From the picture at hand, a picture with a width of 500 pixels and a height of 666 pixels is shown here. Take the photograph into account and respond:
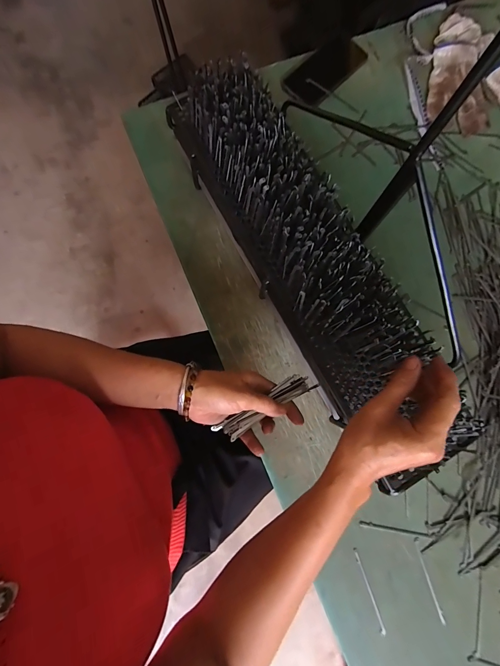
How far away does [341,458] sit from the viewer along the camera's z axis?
285 millimetres

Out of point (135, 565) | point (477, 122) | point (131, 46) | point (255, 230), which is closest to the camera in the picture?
point (135, 565)

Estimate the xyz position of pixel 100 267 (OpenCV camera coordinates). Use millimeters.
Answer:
(-542, -236, 1122)

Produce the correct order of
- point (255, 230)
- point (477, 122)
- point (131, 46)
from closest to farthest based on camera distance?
point (255, 230) → point (477, 122) → point (131, 46)

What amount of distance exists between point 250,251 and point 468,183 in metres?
0.431

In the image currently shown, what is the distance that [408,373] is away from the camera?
0.927ft

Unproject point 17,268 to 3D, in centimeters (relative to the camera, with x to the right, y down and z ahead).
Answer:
(-86.3, -24.1, 115.0)

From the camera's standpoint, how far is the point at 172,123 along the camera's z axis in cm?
47.8

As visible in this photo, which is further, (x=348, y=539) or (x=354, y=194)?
(x=354, y=194)

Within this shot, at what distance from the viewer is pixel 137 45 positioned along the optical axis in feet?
4.121

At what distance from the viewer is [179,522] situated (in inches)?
16.48

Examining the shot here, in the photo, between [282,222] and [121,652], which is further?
[282,222]

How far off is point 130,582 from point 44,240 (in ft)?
4.120

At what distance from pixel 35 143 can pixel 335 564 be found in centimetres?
162.8

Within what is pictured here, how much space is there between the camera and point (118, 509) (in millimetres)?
271

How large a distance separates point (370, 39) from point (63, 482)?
83.7cm

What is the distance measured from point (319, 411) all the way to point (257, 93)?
0.452m

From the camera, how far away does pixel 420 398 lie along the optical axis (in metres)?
0.290

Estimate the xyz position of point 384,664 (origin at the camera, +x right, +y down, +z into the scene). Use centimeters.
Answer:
(18.5, 45.6, 42.6)

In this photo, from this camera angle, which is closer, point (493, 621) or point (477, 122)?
point (493, 621)

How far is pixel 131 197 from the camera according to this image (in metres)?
1.157

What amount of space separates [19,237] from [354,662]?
58.66 inches

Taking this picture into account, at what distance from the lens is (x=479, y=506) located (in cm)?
44.9
